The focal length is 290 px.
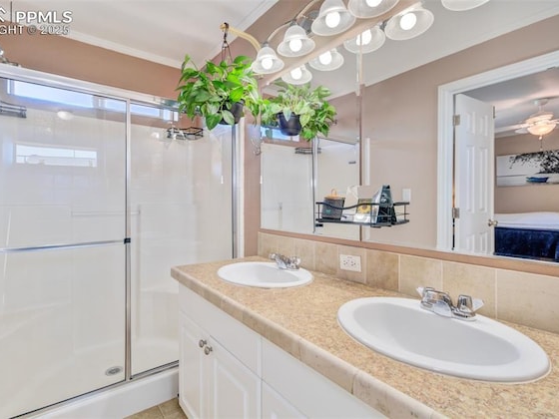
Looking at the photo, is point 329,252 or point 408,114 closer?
point 408,114

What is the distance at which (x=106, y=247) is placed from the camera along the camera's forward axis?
2.19 meters

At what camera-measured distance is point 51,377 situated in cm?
177

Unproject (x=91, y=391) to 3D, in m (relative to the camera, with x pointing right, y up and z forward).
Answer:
(-1.10, -1.06, 1.62)

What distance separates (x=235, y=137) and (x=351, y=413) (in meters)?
1.84

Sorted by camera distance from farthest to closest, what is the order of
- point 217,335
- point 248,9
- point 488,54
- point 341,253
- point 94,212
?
point 94,212, point 248,9, point 341,253, point 217,335, point 488,54

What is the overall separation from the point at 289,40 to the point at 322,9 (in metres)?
0.23

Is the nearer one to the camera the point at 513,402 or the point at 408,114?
the point at 513,402

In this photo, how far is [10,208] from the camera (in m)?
1.84

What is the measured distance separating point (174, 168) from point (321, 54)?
1604 mm

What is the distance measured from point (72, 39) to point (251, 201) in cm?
174

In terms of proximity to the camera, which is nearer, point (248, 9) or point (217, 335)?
point (217, 335)

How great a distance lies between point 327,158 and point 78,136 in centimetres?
190

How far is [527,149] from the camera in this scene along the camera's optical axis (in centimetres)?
92

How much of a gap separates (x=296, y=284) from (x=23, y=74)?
5.95 ft

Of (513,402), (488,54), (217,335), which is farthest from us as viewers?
(217,335)

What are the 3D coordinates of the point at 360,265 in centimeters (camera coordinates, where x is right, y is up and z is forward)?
(36, -25, 128)

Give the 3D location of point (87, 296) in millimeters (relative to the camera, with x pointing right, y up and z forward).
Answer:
(-1463, -665, 2113)

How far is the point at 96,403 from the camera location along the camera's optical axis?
1.57m

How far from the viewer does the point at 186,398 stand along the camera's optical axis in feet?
4.75

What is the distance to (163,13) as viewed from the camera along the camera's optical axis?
1.82 meters

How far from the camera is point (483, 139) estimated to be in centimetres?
100

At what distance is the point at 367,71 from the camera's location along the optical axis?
1323mm
